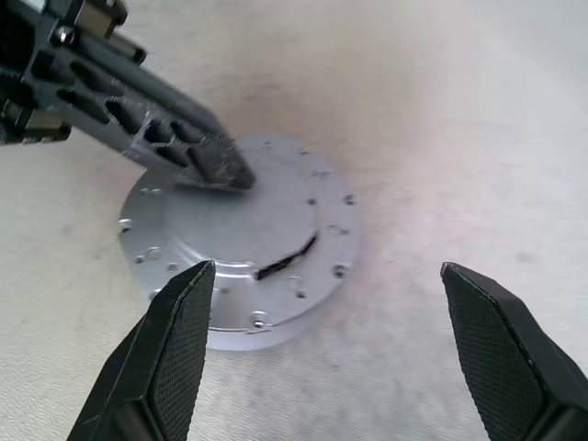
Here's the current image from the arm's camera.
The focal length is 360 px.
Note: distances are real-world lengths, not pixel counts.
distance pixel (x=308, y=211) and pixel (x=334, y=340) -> 5.1 cm.
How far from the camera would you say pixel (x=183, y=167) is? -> 12.0 cm.
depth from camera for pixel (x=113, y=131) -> 11.0 cm.
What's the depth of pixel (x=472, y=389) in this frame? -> 8.2 cm.
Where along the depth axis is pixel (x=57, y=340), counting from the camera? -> 13.9 cm.
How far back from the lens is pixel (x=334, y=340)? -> 14.2 cm.
